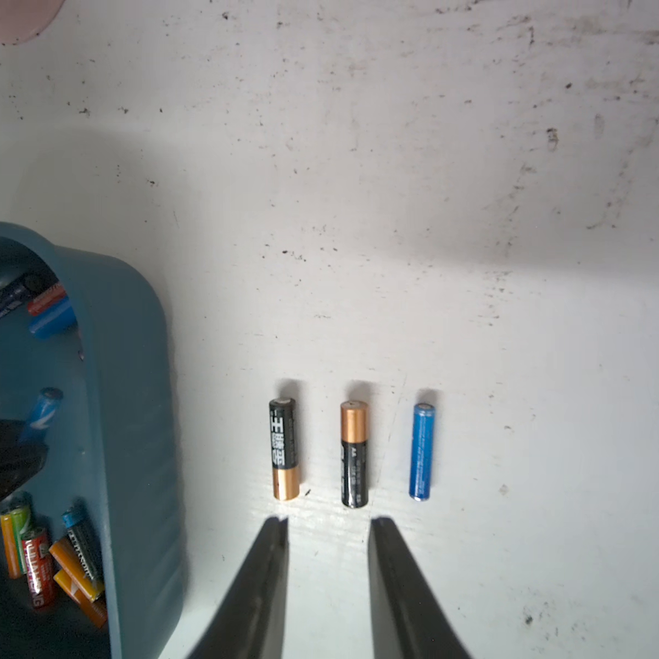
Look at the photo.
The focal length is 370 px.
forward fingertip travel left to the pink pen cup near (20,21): 19 cm
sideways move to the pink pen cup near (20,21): 17 cm to the left
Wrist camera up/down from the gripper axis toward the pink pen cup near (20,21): Up
